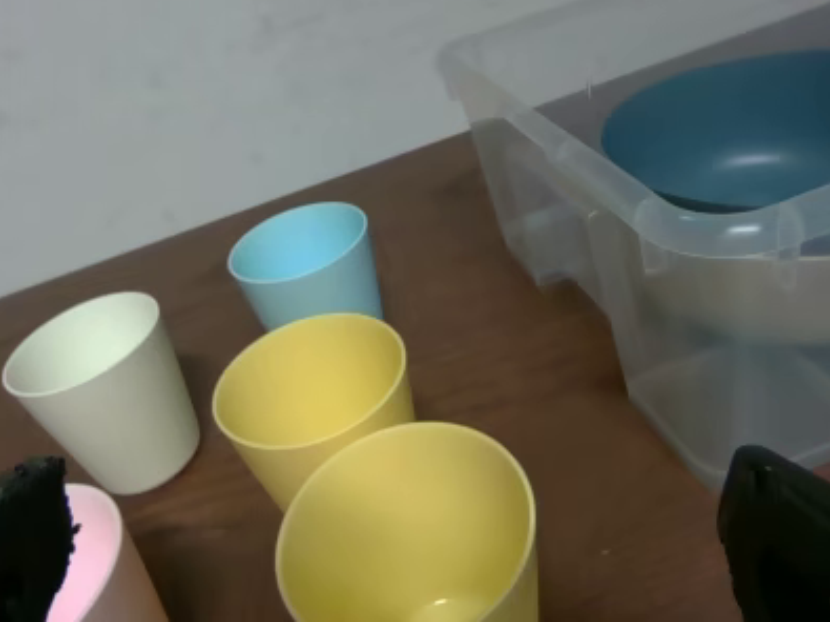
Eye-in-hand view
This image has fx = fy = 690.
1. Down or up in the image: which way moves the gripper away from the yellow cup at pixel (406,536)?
up
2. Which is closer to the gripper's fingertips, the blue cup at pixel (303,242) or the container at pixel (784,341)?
container
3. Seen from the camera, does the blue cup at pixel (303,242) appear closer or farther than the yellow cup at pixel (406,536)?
farther
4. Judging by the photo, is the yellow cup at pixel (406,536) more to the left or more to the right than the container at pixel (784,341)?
left
